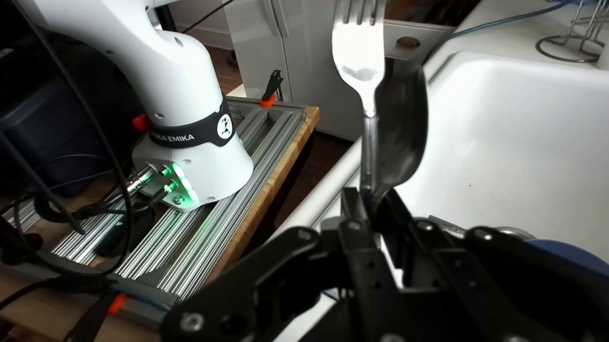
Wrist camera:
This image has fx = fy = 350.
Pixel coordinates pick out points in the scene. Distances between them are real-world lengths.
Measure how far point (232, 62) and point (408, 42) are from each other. about 2.137 m
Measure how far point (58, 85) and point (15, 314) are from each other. about 0.334 m
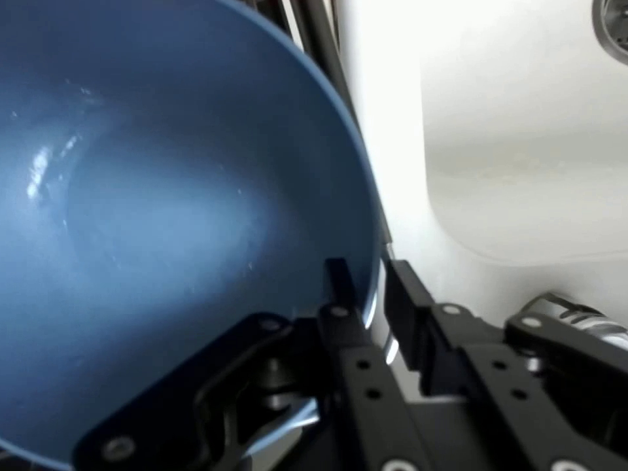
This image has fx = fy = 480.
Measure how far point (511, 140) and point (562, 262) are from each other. about 0.231 m
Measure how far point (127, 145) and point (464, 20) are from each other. about 0.371 m
